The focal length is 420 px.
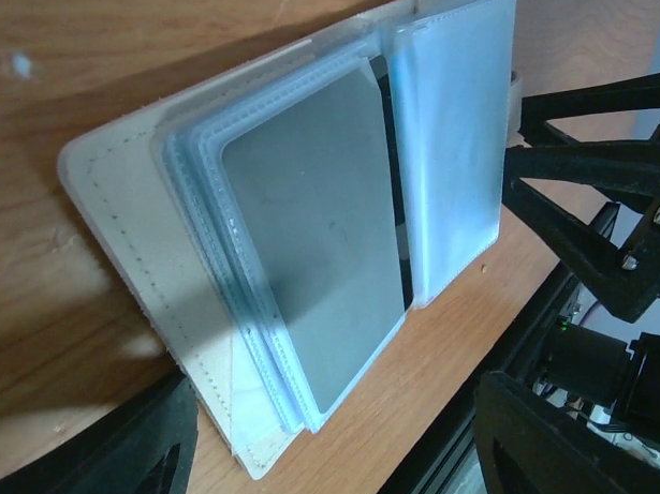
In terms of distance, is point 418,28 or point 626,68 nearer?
point 418,28

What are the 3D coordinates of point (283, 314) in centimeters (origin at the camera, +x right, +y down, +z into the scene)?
(-1.1, 1.6, 10.0)

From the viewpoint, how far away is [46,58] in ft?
0.200

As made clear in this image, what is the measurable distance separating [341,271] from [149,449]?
0.195 ft

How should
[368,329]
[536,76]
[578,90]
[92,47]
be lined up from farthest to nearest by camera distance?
[536,76], [578,90], [368,329], [92,47]

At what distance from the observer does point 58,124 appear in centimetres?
6.4

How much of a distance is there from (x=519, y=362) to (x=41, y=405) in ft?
1.126

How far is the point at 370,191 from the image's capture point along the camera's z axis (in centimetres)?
11.3

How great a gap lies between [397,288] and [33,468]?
0.104 m

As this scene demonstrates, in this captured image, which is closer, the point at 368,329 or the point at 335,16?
the point at 335,16

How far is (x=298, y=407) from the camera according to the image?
0.118 m

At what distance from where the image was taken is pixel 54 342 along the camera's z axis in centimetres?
7.3

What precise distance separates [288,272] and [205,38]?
0.167 feet

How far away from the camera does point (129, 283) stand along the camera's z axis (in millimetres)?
77

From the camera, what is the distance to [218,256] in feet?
0.279

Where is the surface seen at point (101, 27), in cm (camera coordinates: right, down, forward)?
(-3.6, -3.5, 6.5)

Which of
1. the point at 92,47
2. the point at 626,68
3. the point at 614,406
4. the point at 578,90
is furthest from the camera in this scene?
the point at 626,68

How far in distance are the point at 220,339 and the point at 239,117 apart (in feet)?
0.160

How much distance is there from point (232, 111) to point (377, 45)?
47 millimetres

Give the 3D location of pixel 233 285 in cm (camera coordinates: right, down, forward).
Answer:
(-2.1, 0.8, 8.9)

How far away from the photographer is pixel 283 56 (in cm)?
9.1

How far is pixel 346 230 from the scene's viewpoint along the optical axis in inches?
4.30
